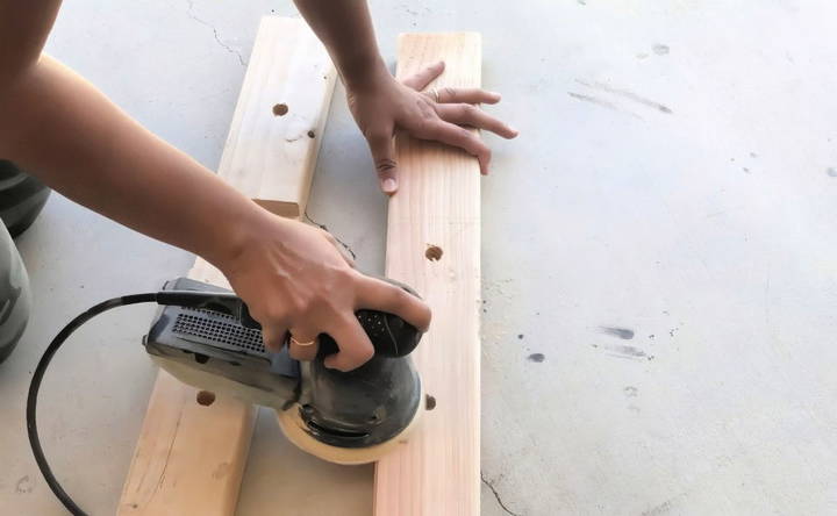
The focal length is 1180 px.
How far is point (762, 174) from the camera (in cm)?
135.7
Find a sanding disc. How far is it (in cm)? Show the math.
Pixel: (340, 452)
Edge pixels: (285, 436), (407, 441)
Apparent span = √((407 - 285)² + (441 - 436)²) = 122 px
Real span ≈ 11.4 cm
Depth = focal length · real span / apparent span = 1180 · 11.4 / 122 = 110.3 cm
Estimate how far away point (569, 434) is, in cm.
117.1
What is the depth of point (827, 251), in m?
1.30
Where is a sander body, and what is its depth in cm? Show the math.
Pixel: (287, 382)
Edge pixels: (152, 322), (417, 417)
Apparent span = √((417 - 152)² + (417 - 322)²) = 282 px
Real span ≈ 25.4 cm
Depth = focal length · real span / apparent span = 1180 · 25.4 / 282 = 106.3 cm
